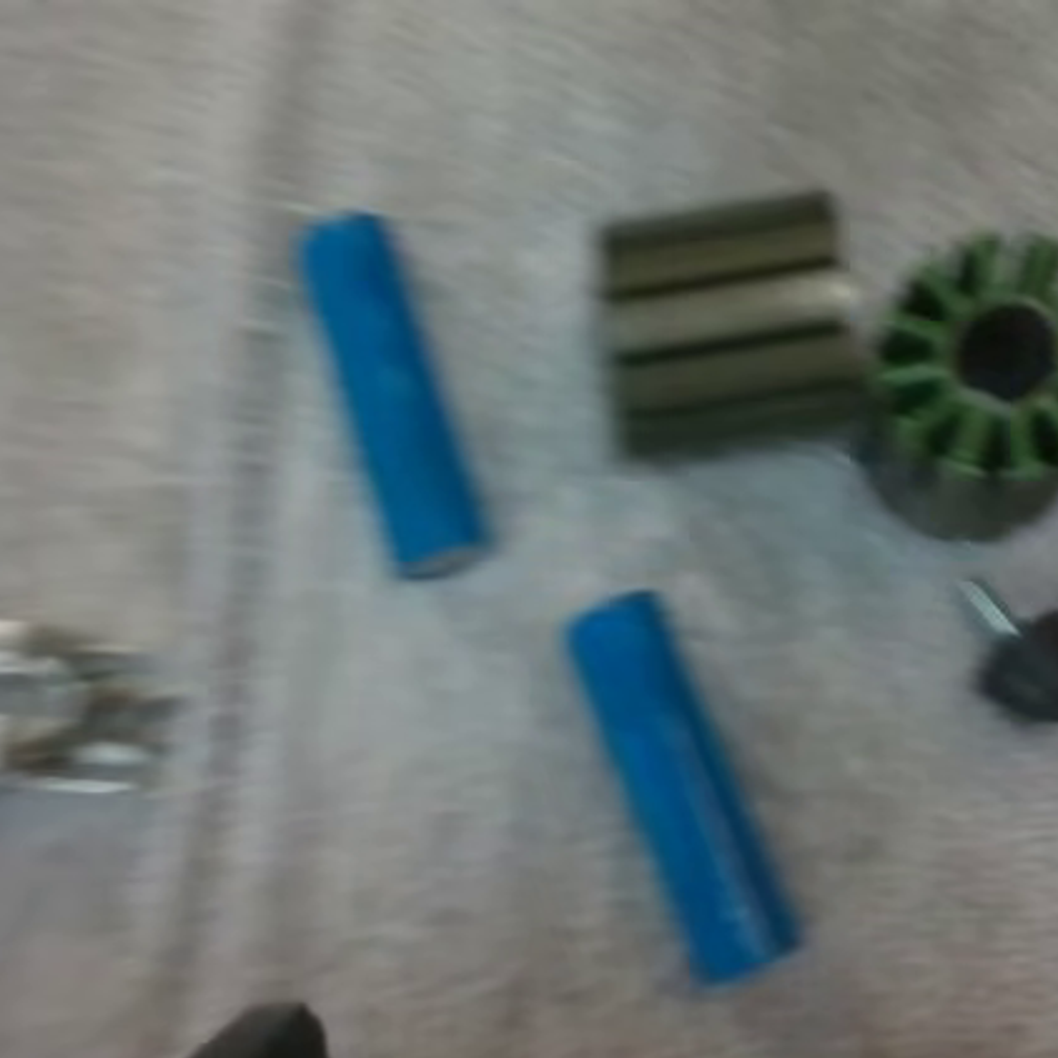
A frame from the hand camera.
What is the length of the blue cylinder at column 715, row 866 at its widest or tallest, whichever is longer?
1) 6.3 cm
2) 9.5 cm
1
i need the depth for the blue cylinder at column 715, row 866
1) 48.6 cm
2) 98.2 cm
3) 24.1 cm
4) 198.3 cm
3
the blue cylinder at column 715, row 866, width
1.7 cm
